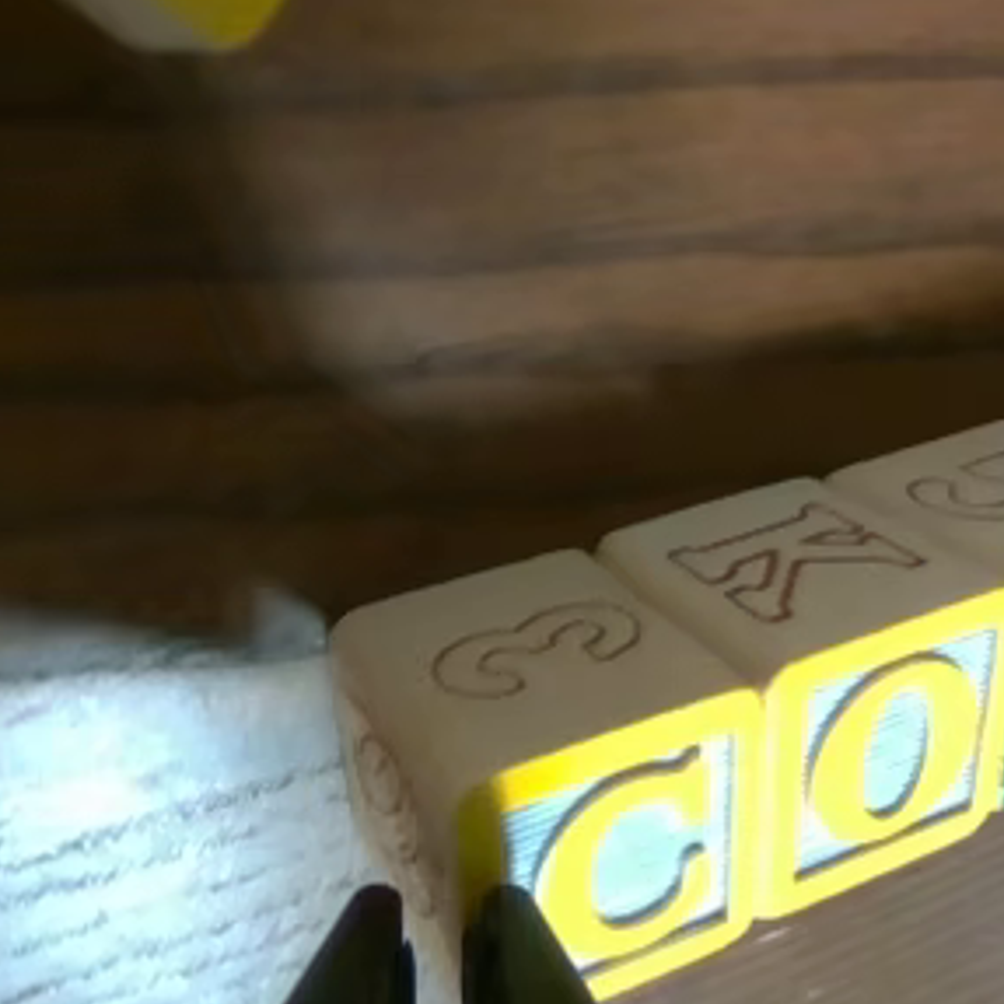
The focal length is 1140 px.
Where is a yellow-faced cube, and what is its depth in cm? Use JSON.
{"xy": [855, 620], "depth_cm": 10.2}
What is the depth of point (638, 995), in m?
0.16
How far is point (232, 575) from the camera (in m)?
0.11
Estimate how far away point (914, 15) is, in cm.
11.2
